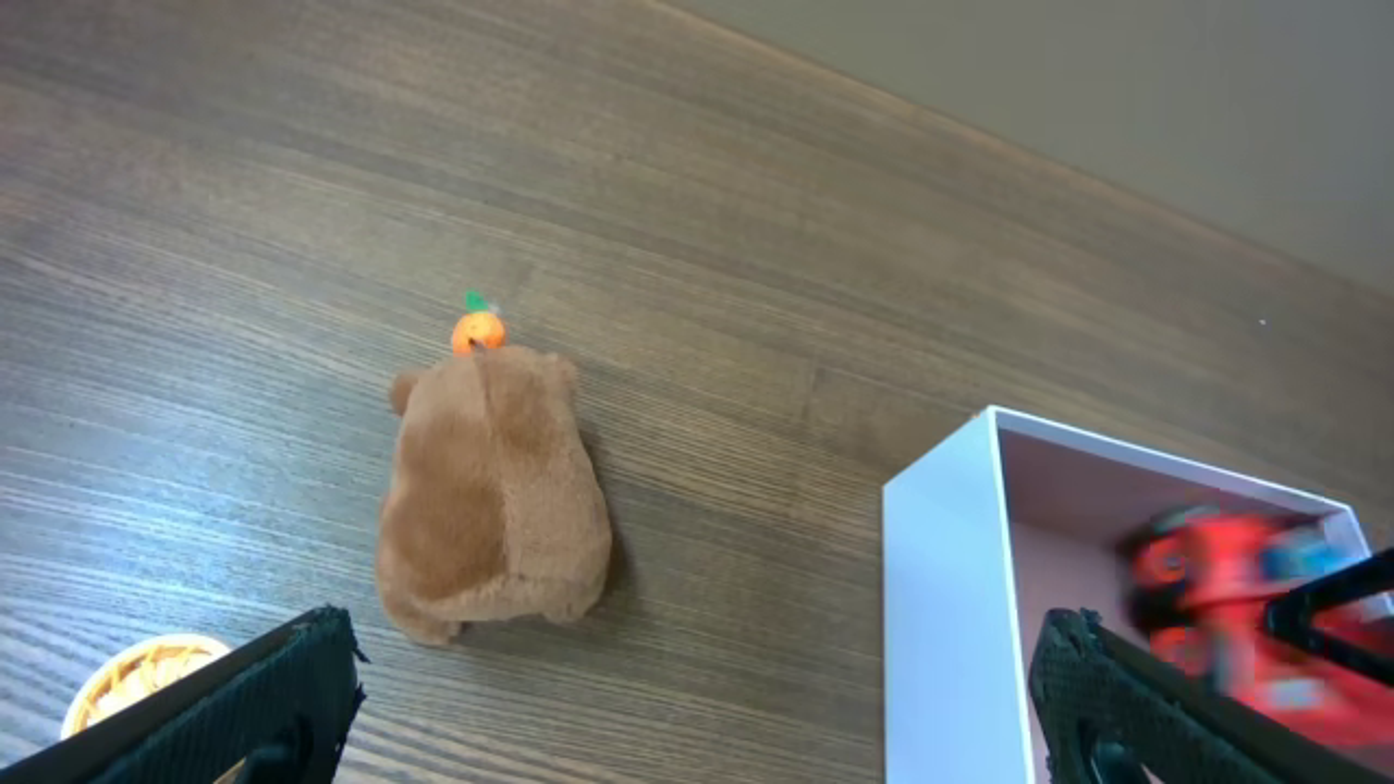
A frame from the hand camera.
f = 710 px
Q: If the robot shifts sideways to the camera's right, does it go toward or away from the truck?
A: Toward.
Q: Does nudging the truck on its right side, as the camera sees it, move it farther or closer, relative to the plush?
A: Closer.
